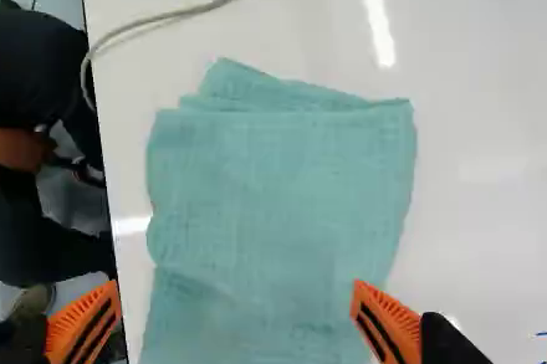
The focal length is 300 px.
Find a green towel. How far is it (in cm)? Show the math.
Pixel: (282, 179)
Endpoints: (153, 217), (389, 270)
Span in the image = √((389 − 153)² + (270 − 217)²) = 242 px
Real span ≈ 16.9 cm
Distance from the camera = focal length × real span ÷ span in the image = 300 × 16.9 ÷ 242 = 21.0 cm
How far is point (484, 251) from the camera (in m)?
0.21
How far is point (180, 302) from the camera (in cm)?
21.4
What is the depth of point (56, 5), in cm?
118.5
